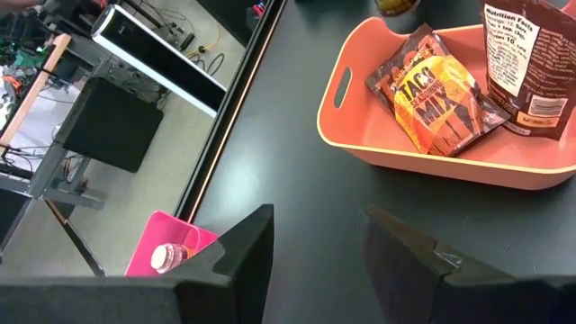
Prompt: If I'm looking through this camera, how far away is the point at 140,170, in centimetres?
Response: Roughly 243.6 cm from the viewpoint.

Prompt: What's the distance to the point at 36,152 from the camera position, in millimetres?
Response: Roughly 2384 mm from the viewpoint.

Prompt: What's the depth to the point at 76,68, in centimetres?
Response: Roughly 275.1 cm from the viewpoint.

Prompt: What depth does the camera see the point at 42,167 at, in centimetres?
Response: 220.5 cm from the camera.

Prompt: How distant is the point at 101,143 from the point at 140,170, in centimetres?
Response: They're about 36.4 cm apart.

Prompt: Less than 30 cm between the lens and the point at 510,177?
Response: Yes

